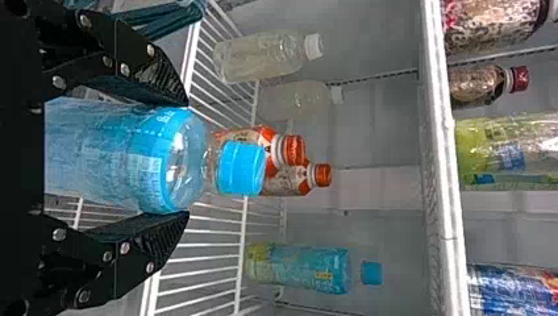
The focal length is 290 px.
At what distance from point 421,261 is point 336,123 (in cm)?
32.3

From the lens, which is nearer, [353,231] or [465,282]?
[465,282]

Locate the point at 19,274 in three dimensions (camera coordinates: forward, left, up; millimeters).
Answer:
(80, 74, -33)

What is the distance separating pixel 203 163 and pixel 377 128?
0.494m

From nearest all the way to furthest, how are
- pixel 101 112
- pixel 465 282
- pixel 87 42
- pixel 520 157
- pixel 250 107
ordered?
pixel 87 42 → pixel 101 112 → pixel 465 282 → pixel 520 157 → pixel 250 107

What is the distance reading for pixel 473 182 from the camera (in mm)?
363

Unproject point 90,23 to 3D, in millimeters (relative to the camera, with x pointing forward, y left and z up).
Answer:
(108, 74, 51)

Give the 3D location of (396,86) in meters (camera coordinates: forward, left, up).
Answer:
(0.599, -0.238, 0.148)

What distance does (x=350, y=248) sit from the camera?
567 millimetres

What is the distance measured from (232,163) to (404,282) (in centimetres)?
47.2

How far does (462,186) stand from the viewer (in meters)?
0.373

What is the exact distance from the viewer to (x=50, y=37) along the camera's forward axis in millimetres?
105

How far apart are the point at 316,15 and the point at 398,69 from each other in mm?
222

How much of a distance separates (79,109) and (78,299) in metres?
0.113

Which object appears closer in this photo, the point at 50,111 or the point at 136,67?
the point at 136,67

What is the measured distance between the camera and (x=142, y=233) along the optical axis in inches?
5.52

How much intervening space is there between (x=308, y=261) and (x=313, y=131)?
330mm

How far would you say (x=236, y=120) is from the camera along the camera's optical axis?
1.672ft

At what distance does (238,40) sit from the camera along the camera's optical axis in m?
0.400

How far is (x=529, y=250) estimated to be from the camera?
0.456m

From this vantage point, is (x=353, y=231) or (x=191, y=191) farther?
(x=353, y=231)

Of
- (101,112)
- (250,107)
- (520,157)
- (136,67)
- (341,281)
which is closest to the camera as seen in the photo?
(136,67)

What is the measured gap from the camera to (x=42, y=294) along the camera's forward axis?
9.1 cm
